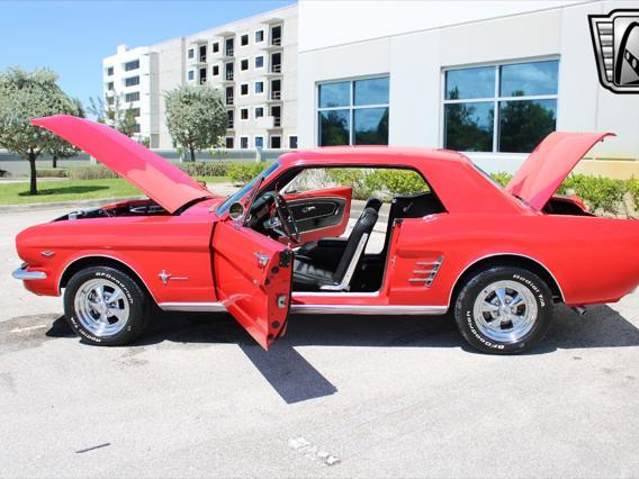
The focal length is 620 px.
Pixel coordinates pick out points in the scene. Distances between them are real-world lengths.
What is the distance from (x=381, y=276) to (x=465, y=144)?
9528mm

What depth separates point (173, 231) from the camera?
16.4 feet

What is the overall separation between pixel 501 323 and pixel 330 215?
2374 mm

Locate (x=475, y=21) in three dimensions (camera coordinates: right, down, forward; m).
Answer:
(3.46, -4.83, 13.65)

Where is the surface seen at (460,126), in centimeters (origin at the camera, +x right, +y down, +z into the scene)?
(331, -265, 1442)

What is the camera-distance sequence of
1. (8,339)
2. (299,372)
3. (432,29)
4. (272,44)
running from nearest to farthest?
(299,372) → (8,339) → (432,29) → (272,44)

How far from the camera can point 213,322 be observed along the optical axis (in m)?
5.93

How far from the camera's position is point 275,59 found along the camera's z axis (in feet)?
241

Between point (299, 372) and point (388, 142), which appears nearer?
point (299, 372)

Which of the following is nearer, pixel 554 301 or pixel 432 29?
pixel 554 301

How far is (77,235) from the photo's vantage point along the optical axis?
5.13m

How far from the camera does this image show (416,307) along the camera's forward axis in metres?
4.92

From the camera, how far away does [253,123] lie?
74.3 m

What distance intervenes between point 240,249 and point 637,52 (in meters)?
10.0

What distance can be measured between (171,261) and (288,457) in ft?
7.00

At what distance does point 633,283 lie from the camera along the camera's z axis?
4845 millimetres

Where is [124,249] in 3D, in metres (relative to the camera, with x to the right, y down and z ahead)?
(-1.58, 0.08, 5.03)

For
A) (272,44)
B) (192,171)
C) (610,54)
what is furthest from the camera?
(272,44)

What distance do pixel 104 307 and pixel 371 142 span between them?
1221 cm

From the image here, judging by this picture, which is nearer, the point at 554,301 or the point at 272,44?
the point at 554,301

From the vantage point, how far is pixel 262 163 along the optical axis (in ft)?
77.6

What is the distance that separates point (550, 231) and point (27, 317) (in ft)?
16.3

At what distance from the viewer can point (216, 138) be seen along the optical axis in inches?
1354
